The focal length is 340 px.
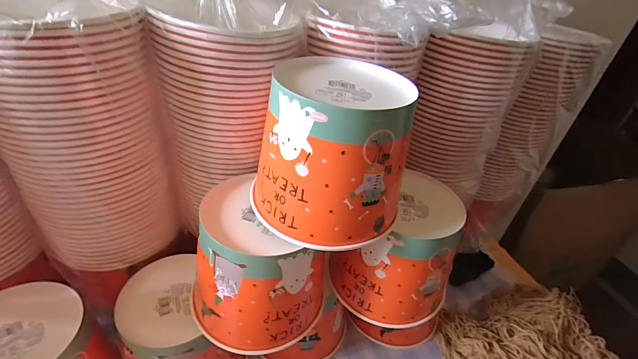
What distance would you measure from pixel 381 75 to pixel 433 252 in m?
0.193

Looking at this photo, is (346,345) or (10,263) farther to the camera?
(346,345)

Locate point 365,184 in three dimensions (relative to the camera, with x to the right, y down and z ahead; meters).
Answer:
(0.040, 0.004, 0.291)

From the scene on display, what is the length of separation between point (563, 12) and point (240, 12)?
0.544 m

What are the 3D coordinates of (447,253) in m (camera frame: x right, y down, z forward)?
(0.141, 0.081, 0.374)

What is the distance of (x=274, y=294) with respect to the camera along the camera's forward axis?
330mm

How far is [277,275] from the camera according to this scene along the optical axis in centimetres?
32.0

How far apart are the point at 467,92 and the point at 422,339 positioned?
0.383 metres

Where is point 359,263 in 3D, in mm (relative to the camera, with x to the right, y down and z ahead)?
(47, 99, 397)

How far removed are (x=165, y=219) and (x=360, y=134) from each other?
31.3 cm

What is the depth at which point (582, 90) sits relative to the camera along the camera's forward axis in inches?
21.04

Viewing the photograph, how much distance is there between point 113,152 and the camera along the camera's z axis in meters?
0.359

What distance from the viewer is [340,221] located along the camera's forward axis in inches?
12.01

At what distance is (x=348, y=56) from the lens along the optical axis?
0.372m

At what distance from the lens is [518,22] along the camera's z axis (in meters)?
0.412

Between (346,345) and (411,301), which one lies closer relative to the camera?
(411,301)

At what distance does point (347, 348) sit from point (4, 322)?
43.1 centimetres

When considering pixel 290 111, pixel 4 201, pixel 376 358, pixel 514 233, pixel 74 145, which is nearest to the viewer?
pixel 290 111

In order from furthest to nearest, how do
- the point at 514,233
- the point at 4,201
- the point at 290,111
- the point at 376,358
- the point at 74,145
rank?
the point at 514,233
the point at 376,358
the point at 4,201
the point at 74,145
the point at 290,111

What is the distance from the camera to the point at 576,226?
58.84 inches

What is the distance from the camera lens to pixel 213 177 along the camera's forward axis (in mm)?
415

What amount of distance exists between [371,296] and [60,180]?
35.4cm
